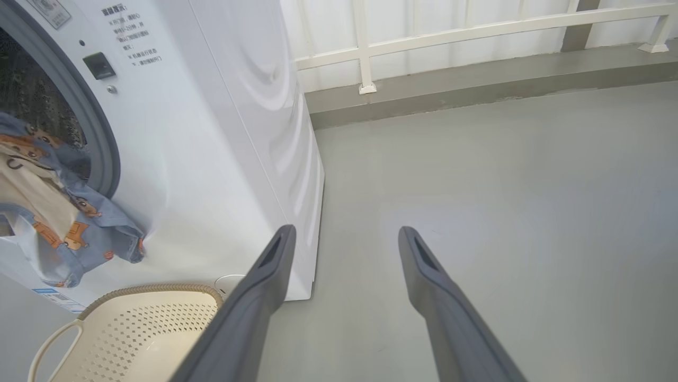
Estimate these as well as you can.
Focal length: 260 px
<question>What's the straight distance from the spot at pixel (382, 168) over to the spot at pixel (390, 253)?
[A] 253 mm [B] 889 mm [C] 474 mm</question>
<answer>[A] 253 mm</answer>
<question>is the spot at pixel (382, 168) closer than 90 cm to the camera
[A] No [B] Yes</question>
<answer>[B] Yes</answer>
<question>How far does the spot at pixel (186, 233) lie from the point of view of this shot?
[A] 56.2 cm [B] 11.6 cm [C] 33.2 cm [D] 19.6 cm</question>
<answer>[C] 33.2 cm</answer>
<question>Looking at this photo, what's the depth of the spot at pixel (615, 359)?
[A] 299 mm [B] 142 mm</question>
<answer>[A] 299 mm</answer>
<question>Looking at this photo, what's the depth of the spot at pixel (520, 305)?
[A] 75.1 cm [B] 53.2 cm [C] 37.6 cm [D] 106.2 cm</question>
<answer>[C] 37.6 cm</answer>
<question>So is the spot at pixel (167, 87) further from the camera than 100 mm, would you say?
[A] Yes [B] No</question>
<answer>[A] Yes</answer>
